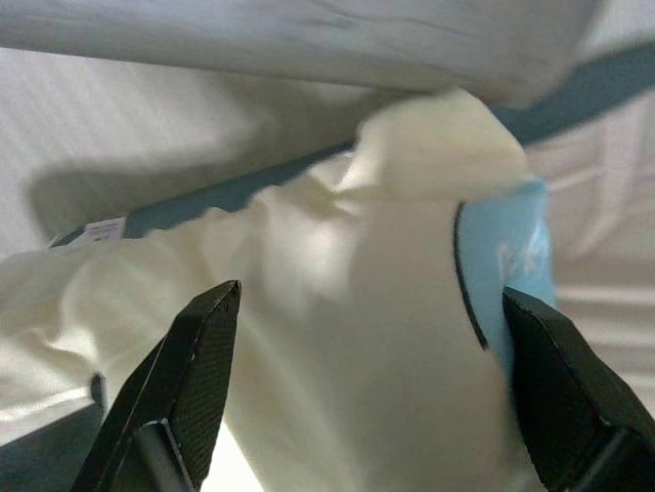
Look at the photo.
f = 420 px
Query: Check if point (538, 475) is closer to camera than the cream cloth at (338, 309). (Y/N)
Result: Y.
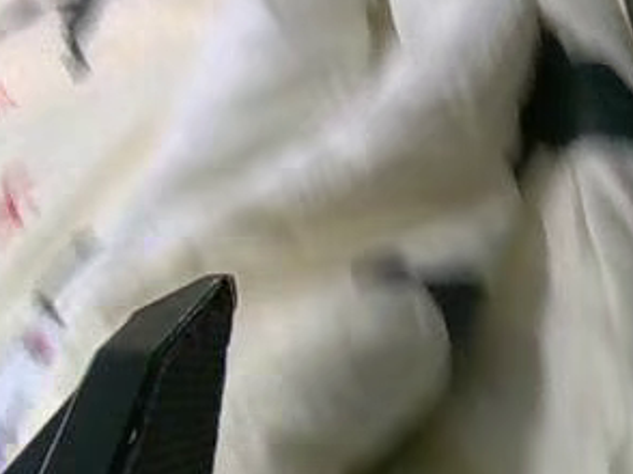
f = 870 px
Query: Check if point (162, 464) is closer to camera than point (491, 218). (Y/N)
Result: Y.
